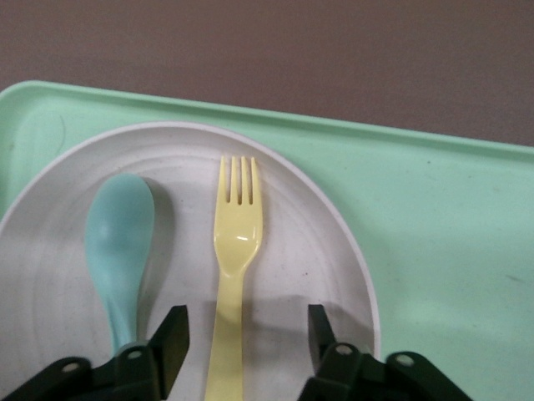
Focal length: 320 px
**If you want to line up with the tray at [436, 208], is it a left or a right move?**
right

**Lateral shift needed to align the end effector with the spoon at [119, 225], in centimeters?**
6.4cm to the left

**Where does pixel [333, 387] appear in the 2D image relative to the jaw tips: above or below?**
below

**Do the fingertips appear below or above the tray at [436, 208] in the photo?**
below

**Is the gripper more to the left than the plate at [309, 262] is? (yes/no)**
yes

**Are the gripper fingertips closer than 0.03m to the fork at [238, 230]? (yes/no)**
no

